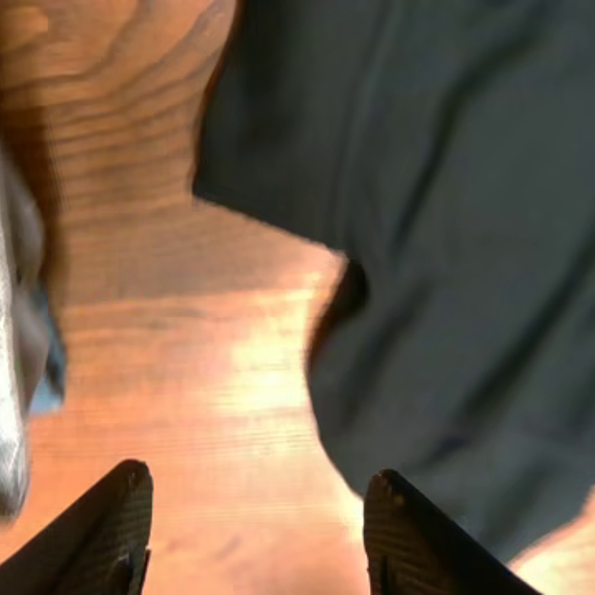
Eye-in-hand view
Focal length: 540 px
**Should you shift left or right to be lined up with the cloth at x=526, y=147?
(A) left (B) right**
(B) right

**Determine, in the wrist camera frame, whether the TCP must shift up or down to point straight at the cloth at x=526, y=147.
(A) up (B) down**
(A) up

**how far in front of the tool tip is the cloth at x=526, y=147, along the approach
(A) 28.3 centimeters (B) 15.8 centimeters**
(B) 15.8 centimeters

